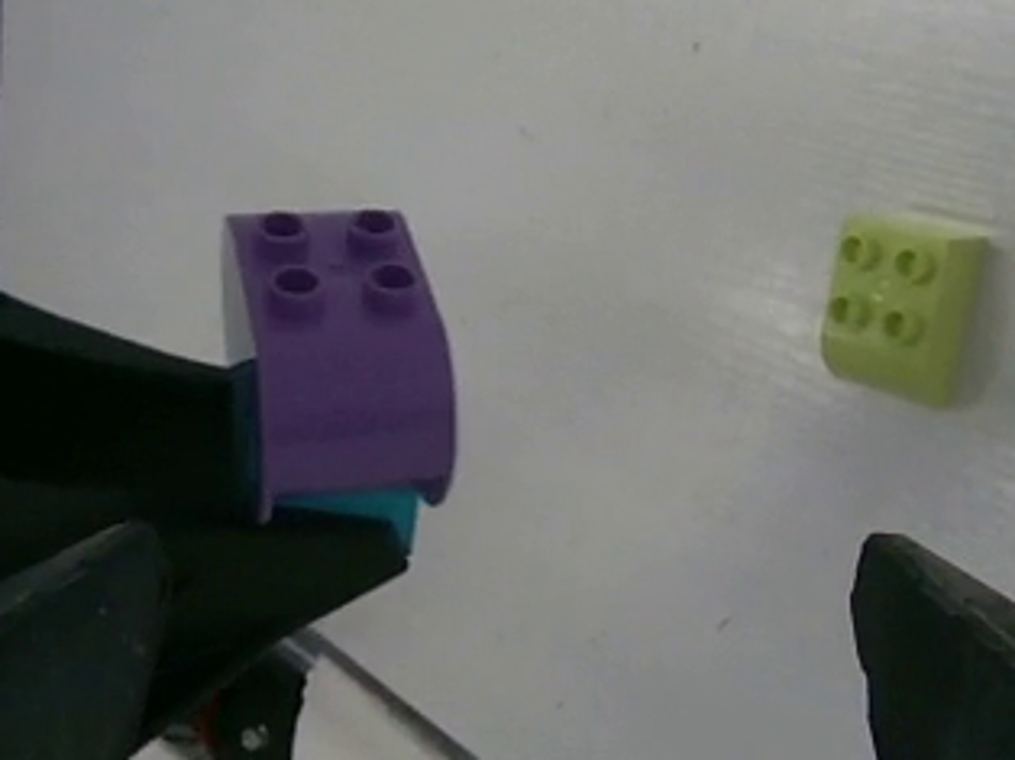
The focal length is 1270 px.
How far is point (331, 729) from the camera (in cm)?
56.1
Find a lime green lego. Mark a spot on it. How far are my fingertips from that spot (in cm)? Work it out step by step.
Where the fingertips would meet: at (502, 555), depth: about 14.9 cm
Lime green lego: at (906, 276), depth: about 32.2 cm
Forward = object depth - fingertip depth = 32.2 - 14.9 = 17.3 cm
Right of the fingertips: about 9.6 cm
Down from the fingertips: about -4.9 cm
Straight-line distance = sqrt(forward^2 + right^2 + down^2) = sqrt(17.3^2 + 9.6^2 + (-4.9)^2) = 20.4 cm
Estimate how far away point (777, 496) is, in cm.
38.3
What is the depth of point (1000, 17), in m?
0.315
